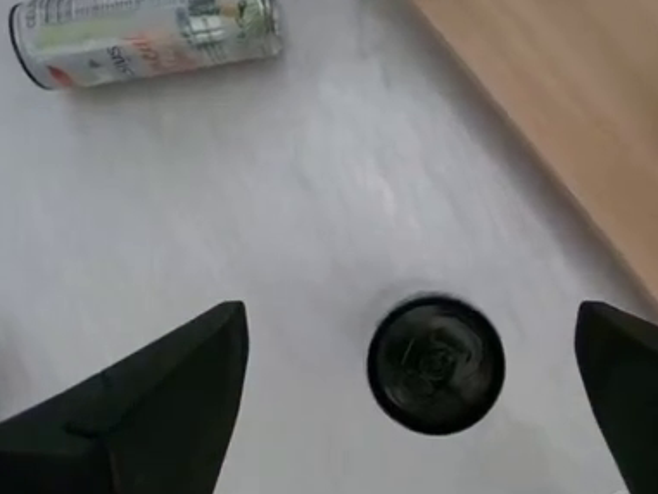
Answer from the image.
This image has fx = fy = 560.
Someone sees this photo reflected in a mirror. Which half, right or left, should they look at to find the canned beverage located at (183, 21)?
(1) left (2) right
=> (2) right
Turning the picture 90 degrees clockwise into portrait, which half would hold the canned beverage located at (183, 21), the bottom or top?
(1) top (2) bottom
=> (1) top
